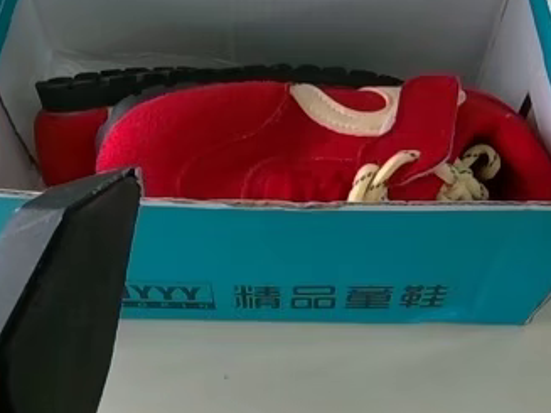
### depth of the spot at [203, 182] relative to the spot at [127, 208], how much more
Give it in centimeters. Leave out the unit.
14.2

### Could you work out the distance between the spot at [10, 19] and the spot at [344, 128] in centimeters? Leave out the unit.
14.6

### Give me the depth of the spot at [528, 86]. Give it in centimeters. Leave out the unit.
25.6

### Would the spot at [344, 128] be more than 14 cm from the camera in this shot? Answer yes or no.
yes

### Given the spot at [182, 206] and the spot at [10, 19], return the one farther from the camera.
spot at [10, 19]

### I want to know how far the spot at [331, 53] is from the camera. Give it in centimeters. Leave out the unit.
31.2

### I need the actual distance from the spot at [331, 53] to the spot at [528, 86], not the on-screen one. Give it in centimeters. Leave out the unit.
9.5

